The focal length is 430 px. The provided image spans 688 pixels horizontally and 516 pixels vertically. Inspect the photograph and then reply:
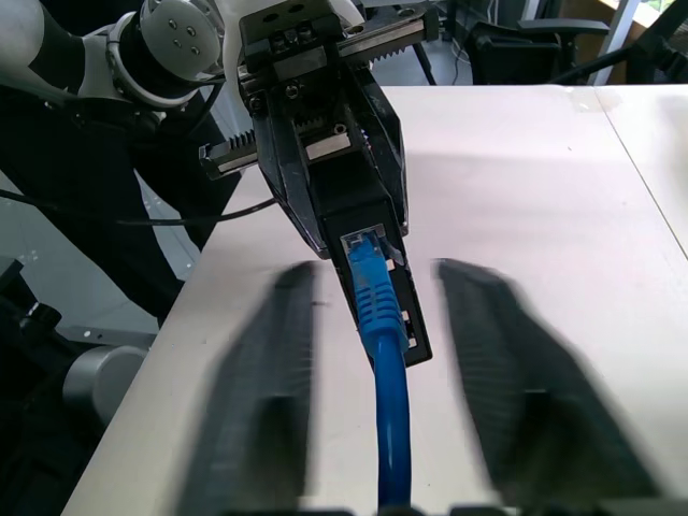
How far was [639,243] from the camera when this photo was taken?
33.1 cm

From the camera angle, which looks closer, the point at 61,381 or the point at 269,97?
the point at 269,97

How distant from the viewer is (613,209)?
368 mm

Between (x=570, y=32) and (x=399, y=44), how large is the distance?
1172 millimetres

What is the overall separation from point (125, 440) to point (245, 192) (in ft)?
0.790

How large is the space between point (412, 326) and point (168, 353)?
0.224 m

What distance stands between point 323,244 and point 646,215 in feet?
1.177

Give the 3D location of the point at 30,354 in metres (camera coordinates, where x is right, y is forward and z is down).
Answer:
(-0.314, 0.428, 0.099)

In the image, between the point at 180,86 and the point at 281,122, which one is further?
the point at 180,86

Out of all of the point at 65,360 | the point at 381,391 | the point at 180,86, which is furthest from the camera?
the point at 65,360

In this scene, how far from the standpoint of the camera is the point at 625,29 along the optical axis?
3.544 ft

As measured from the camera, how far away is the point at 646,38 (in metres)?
0.964

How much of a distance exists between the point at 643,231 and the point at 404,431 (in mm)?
360

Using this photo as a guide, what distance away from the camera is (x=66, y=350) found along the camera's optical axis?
48.2cm

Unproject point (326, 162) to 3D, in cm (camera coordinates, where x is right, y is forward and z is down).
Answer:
(-0.4, 12.7, -2.8)

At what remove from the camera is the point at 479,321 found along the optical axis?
0.077 meters

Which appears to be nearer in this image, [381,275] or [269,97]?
[381,275]

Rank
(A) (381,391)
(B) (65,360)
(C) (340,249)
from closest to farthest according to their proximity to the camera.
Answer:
(A) (381,391) → (C) (340,249) → (B) (65,360)

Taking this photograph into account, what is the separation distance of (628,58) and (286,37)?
120.5 centimetres

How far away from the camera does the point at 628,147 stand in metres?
0.432

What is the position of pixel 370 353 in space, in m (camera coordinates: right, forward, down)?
(0.007, 0.088, 0.020)

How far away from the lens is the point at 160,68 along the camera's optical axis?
272 mm

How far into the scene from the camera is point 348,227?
0.377 ft
